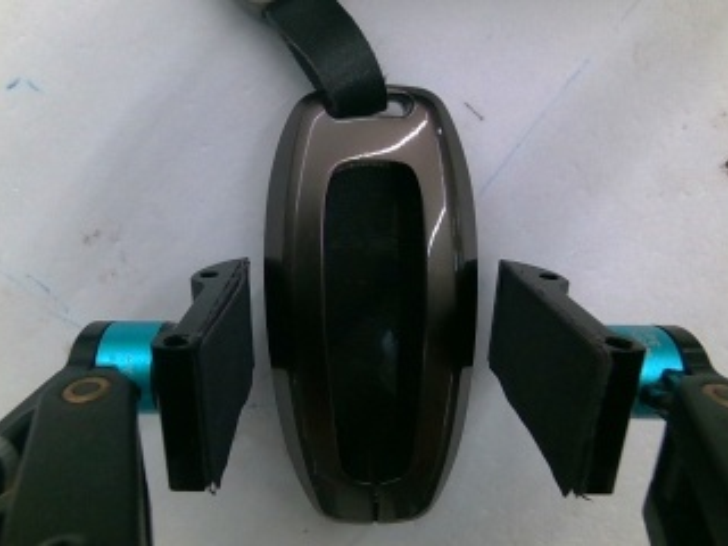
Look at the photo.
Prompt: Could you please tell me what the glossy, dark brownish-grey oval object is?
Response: A key fob or its case

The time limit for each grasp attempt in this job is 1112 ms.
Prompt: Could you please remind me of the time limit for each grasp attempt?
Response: The time limit for each grasp attempt is 1112 ms.

Prompt: Range to the key fob at x=367, y=308? Reply in plain English.
Response: I'd say 0.094 metres.

Prompt: Work out how far the spot at pixel x=572, y=212 is from the camera's viewpoint. Reply in plain English.
Response: Estimated at 0.110 metres.

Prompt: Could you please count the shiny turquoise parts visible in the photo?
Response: There are two shiny turquoise parts.

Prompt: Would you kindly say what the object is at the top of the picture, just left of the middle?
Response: It is a black strap.

